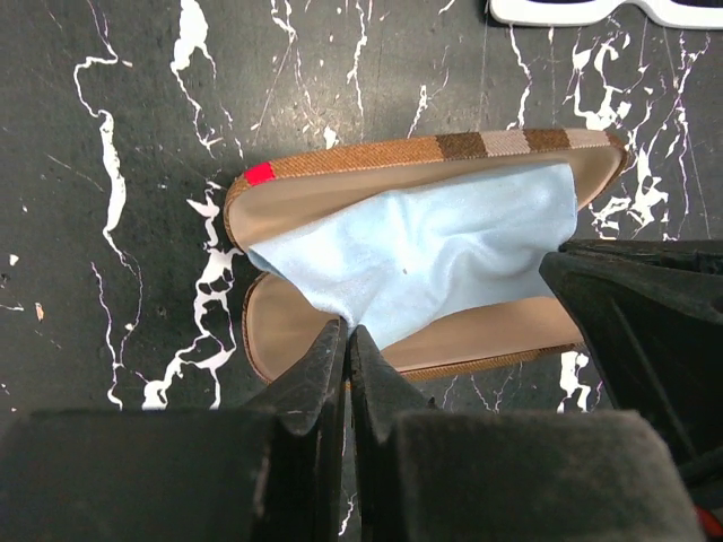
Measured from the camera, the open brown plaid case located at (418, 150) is 6 inches away.
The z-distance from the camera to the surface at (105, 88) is 7 inches.
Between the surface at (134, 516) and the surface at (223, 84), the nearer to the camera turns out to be the surface at (134, 516).
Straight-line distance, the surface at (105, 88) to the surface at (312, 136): 3 inches.
